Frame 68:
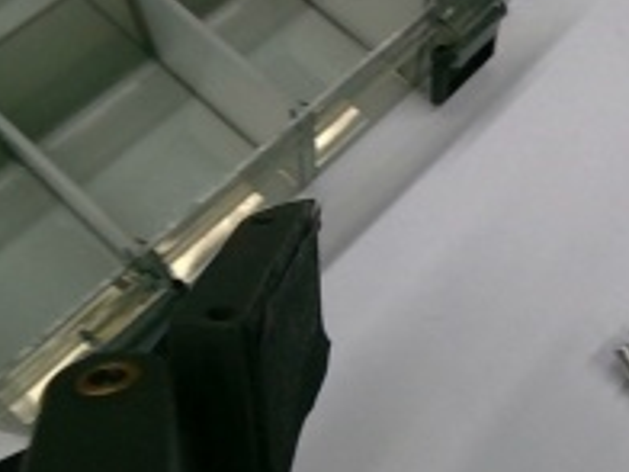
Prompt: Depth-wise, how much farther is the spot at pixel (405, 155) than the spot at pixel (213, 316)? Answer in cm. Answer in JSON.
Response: {"answer_cm": 13.3}

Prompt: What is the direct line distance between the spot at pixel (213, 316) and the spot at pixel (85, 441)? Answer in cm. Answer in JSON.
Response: {"answer_cm": 1.7}

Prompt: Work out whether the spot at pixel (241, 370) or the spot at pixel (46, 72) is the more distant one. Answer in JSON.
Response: {"answer": "spot at pixel (46, 72)"}

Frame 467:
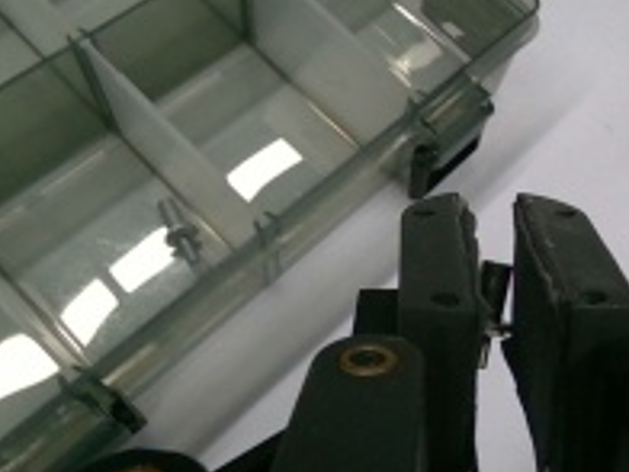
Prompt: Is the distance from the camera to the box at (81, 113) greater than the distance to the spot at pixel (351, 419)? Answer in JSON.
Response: {"answer": true}

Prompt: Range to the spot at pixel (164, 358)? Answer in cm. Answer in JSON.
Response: {"answer_cm": 16.9}

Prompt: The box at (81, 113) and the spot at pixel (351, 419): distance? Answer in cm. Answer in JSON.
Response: {"answer_cm": 15.0}

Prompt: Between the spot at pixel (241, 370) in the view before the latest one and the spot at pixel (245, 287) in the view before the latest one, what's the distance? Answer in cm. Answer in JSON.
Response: {"answer_cm": 1.0}

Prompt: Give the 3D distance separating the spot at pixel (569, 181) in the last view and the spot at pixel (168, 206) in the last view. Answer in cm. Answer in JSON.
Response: {"answer_cm": 11.8}

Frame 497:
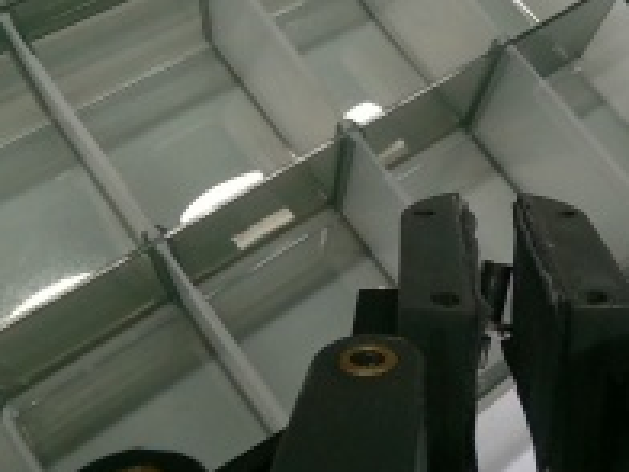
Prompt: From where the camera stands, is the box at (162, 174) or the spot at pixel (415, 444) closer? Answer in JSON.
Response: {"answer": "spot at pixel (415, 444)"}

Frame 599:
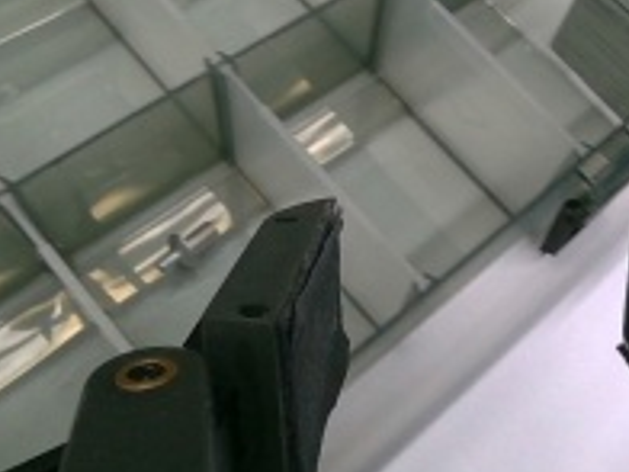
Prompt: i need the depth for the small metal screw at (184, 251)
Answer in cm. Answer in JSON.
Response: {"answer_cm": 17.6}

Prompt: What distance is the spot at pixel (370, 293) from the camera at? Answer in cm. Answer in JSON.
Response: {"answer_cm": 15.8}

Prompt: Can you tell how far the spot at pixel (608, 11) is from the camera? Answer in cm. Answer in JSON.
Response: {"answer_cm": 17.5}

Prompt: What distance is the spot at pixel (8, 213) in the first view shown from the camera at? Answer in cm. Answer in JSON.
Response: {"answer_cm": 20.5}

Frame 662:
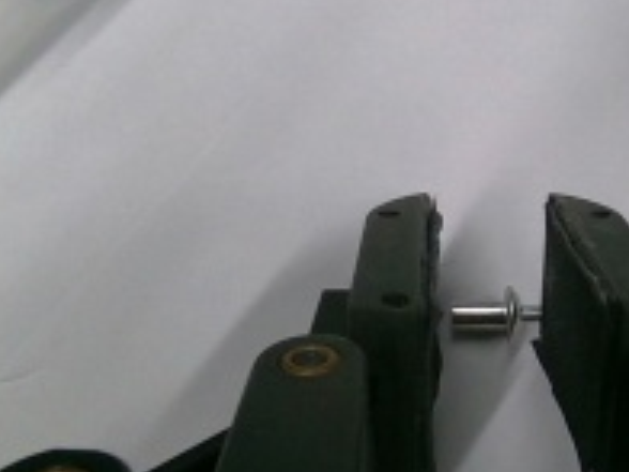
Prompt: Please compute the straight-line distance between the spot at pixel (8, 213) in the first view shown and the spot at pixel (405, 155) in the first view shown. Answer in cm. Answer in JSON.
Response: {"answer_cm": 11.0}

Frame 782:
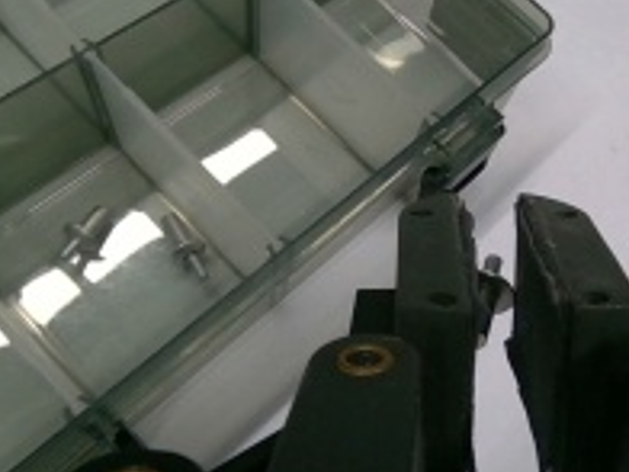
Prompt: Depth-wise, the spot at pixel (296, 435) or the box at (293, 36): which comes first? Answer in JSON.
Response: {"answer": "spot at pixel (296, 435)"}

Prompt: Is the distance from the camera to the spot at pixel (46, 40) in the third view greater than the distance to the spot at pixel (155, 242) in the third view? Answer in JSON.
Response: {"answer": true}

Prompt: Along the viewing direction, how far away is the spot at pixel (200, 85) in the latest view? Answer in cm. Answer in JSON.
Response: {"answer_cm": 20.9}

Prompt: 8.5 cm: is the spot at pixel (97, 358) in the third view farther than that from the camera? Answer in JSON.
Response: {"answer": true}

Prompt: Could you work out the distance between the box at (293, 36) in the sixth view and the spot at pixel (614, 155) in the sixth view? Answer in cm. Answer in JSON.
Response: {"answer_cm": 10.8}

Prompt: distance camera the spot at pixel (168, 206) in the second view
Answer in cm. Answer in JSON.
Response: {"answer_cm": 20.0}

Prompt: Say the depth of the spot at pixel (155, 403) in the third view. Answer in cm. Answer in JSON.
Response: {"answer_cm": 17.3}

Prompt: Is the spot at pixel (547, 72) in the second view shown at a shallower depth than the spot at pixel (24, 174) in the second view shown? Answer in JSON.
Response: {"answer": false}

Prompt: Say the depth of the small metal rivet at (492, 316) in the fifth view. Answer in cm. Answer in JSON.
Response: {"answer_cm": 11.4}

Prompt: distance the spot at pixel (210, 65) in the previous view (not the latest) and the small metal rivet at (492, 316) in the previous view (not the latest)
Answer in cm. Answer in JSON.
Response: {"answer_cm": 6.6}

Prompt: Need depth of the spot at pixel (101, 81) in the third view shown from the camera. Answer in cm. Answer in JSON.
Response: {"answer_cm": 20.5}

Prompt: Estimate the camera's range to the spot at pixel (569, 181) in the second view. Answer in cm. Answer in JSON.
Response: {"answer_cm": 20.8}

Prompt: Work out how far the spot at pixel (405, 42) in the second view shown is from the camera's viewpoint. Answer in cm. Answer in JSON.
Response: {"answer_cm": 22.4}

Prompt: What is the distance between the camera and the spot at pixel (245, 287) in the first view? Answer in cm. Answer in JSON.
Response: {"answer_cm": 8.0}

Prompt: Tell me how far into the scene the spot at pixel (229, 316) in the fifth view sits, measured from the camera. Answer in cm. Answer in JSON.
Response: {"answer_cm": 11.5}

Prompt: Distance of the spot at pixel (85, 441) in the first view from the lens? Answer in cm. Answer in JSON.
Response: {"answer_cm": 6.6}

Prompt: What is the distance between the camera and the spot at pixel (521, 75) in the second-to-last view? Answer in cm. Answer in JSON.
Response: {"answer_cm": 13.1}

